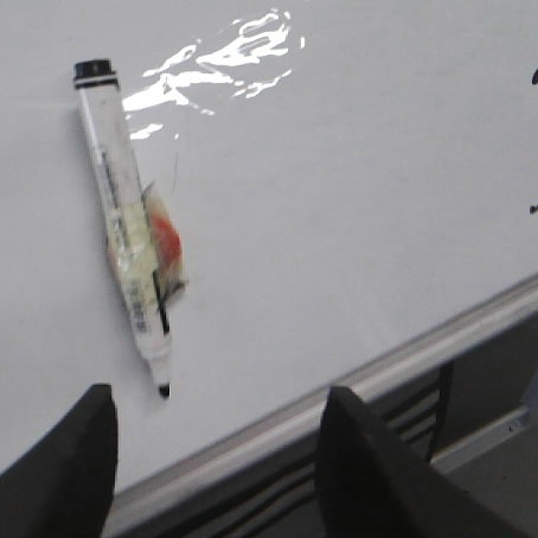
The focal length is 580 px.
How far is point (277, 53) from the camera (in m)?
0.237
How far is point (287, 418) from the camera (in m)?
0.279
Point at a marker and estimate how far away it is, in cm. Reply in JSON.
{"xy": [95, 82], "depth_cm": 19.8}
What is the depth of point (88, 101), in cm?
20.0
